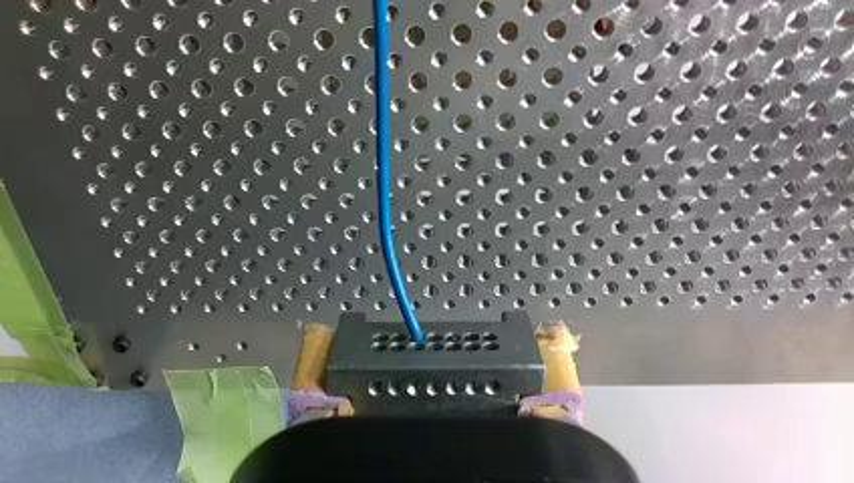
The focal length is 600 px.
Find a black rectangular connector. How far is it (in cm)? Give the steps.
Pixel: (434, 367)
Endpoints: (327, 363), (540, 363)
Apparent size = 540 - 327 = 213 px
Actual size ≈ 3.6 cm
Distance = focal length × actual size / apparent size = 600 × 3.6 / 213 = 10.1 cm
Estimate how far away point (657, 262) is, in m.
0.326
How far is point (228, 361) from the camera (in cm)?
37.9
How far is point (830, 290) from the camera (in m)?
0.334
